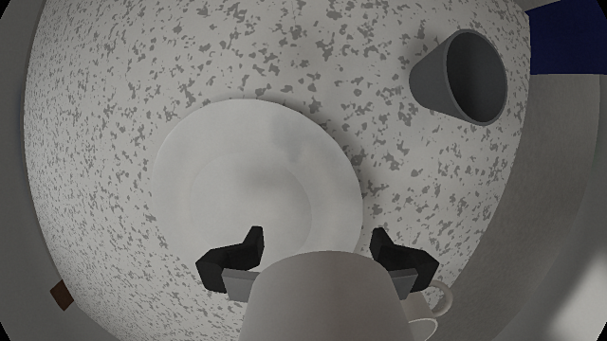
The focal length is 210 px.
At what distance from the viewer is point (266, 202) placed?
0.218 meters

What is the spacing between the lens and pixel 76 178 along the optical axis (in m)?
0.226

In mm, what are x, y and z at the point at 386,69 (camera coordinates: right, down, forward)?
(83, -101, 183)

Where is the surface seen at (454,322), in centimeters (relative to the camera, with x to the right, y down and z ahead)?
(172.9, 174.0, 151.8)

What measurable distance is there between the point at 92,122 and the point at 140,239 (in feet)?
0.648

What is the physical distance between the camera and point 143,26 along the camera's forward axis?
167mm

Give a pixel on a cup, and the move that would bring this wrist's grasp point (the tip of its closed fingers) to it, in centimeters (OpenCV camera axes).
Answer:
(466, 78), offset (15.1, -13.9, 1.2)

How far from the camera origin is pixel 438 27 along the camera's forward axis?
0.540ft

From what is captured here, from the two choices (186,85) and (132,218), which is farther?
(132,218)

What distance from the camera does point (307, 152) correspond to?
7.69 inches

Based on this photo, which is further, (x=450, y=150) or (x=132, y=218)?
(x=132, y=218)

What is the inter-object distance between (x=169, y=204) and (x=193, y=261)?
3.32 inches

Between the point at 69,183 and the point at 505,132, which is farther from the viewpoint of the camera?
the point at 69,183

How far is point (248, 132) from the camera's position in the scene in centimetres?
19.2

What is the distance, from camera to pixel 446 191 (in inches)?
8.47

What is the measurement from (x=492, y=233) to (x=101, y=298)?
2320 millimetres

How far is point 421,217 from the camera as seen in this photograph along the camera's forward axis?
0.735ft

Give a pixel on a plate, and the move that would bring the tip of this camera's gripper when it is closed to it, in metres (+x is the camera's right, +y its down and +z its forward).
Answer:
(254, 183), offset (-0.060, -0.034, 0.074)

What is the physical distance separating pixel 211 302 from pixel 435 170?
0.374m
